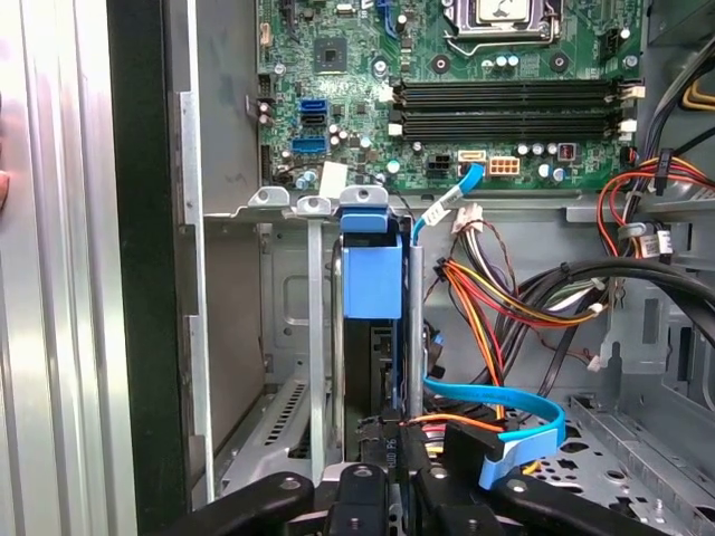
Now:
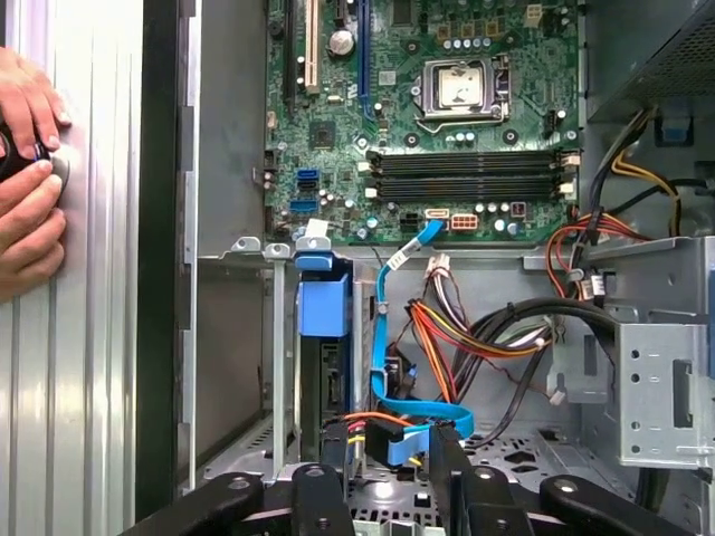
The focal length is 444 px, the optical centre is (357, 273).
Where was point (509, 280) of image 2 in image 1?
[546, 234]
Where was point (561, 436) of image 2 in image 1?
[595, 403]
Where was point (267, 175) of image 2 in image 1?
[263, 107]
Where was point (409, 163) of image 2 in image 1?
[438, 93]
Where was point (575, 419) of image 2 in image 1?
[611, 384]
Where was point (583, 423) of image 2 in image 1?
[623, 390]
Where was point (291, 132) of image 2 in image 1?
[290, 51]
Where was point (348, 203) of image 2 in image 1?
[363, 143]
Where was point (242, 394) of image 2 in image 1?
[246, 373]
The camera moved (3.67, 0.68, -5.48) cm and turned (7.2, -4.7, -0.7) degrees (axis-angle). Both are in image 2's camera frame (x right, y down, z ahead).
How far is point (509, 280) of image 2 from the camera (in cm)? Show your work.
Match in image 1: (546, 234)
Lens distortion: small
Without the rotation = (546, 234) rotated by (-7.2, 4.7, 0.7) degrees = (590, 292)
Disparity in x = 590 - 509 = 81 px
Pixels from centre = 590 - 357 = 233 px
Depth = (focal length · move right - pixels from centre · move ahead) / disparity = (444 · 3.67 - 233 · (-5.48)) / 81 = (1629.48 - (-1276.84)) / 81 = 2906.32 / 81 = 35.9 cm
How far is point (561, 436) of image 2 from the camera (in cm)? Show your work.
Match in image 1: (595, 403)
Lens distortion: small
Without the rotation = (595, 403) rotated by (-7.2, 4.7, 0.7) degrees = (655, 478)
Disparity in x = 655 - 561 = 94 px
Pixels from centre = 655 - 357 = 298 px
Depth = (focal length · move right - pixels from centre · move ahead) / disparity = (444 · 3.67 - 298 · (-5.48)) / 94 = (1629.48 - (-1633.04)) / 94 = 3262.52 / 94 = 34.7 cm
